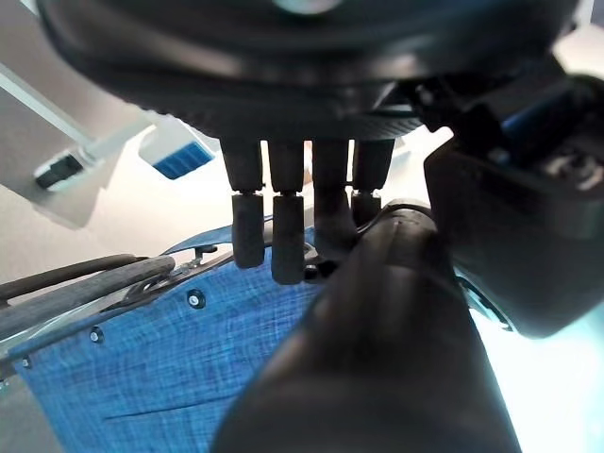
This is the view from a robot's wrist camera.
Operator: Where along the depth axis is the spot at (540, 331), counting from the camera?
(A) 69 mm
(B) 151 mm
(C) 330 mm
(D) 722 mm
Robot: A
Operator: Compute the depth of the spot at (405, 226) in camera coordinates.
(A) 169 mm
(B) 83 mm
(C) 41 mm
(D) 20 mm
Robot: B
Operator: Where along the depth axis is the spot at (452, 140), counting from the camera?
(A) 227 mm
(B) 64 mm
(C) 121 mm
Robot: B
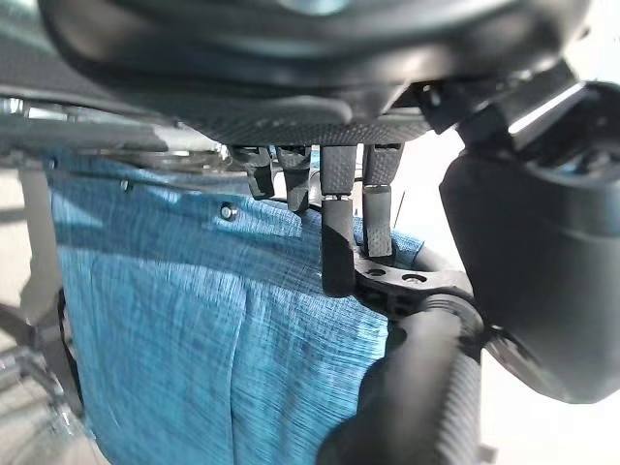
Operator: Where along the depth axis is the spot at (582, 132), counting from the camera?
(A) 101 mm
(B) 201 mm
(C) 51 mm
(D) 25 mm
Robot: C
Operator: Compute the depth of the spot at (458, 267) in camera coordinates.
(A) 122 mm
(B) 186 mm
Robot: A
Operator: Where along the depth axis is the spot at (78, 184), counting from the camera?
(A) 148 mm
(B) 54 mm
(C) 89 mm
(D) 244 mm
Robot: D
